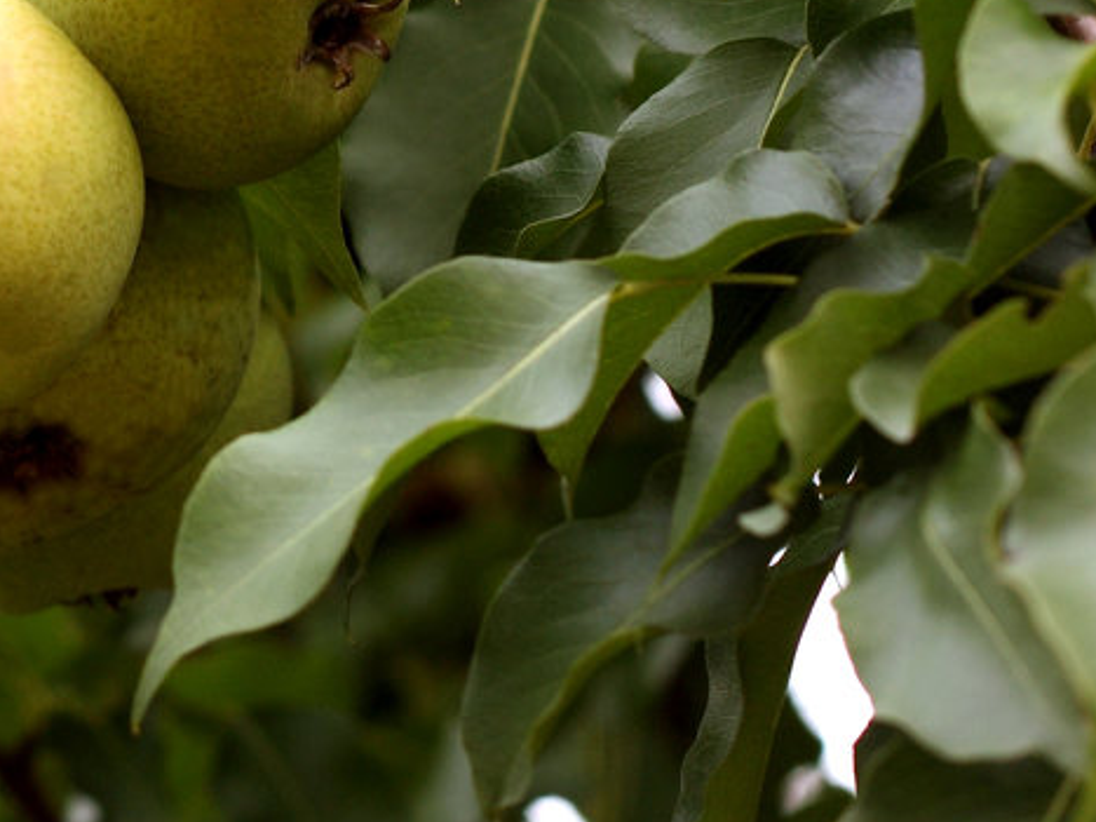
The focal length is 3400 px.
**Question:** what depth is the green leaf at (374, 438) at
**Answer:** Estimated at 395 mm.

